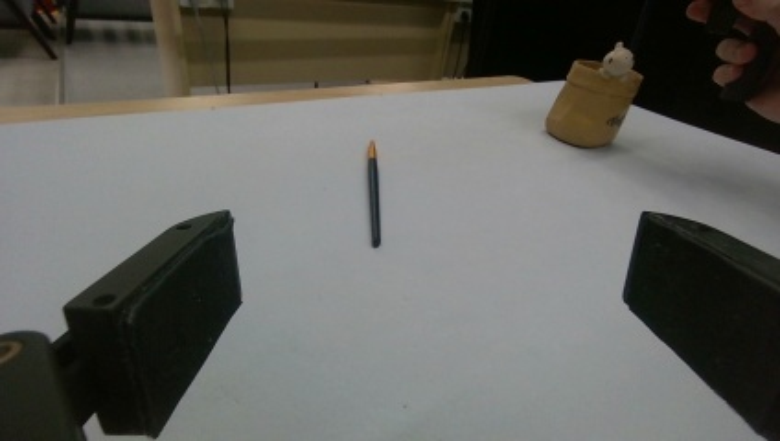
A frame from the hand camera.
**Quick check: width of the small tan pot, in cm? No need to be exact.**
7 centimetres

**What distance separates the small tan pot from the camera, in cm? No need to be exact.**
42 centimetres

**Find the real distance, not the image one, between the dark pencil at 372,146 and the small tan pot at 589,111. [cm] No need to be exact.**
24 centimetres

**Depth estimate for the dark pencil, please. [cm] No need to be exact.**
35 centimetres

